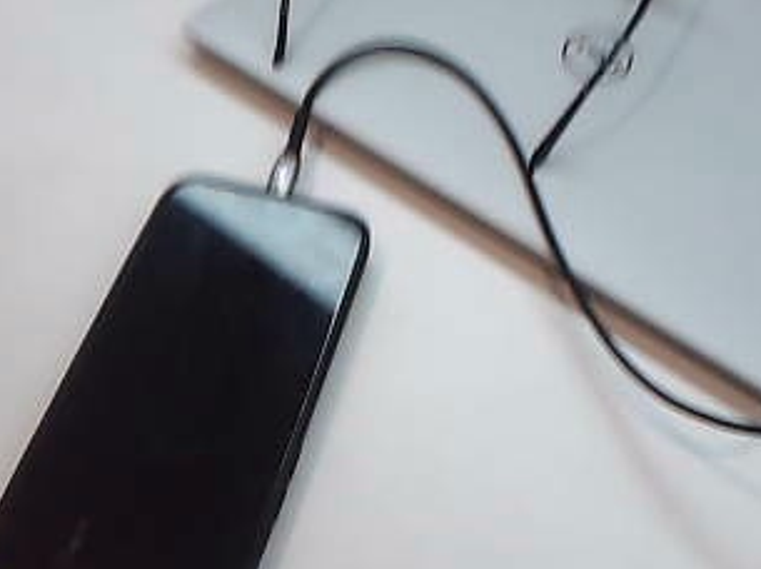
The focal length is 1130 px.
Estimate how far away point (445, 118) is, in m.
0.465
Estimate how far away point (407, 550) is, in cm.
36.6
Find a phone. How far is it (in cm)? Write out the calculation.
Location: (140, 500)
Edge pixels: (71, 367), (299, 450)
Apparent size = √((299 - 71)² + (450 - 367)²) = 243 px
Real size ≈ 8.2 cm
Depth = focal length × real size / apparent size = 1130 × 8.2 / 243 = 38.1 cm
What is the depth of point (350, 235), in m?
0.424
